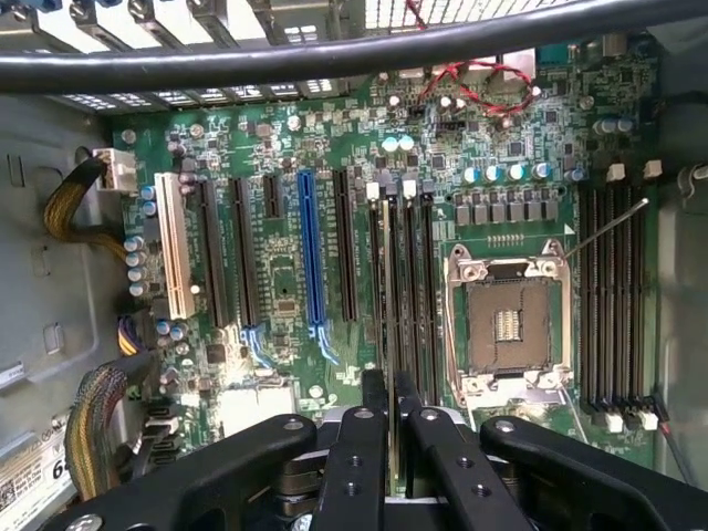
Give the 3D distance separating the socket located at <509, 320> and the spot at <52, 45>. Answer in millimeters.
259 millimeters
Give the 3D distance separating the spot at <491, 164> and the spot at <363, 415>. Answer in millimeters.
192 millimeters
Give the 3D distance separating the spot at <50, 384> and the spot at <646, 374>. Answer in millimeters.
336 millimeters
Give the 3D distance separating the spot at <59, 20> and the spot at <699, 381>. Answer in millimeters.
336 millimeters
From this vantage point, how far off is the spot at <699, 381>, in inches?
9.2 inches
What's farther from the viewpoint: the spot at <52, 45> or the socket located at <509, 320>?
the socket located at <509, 320>
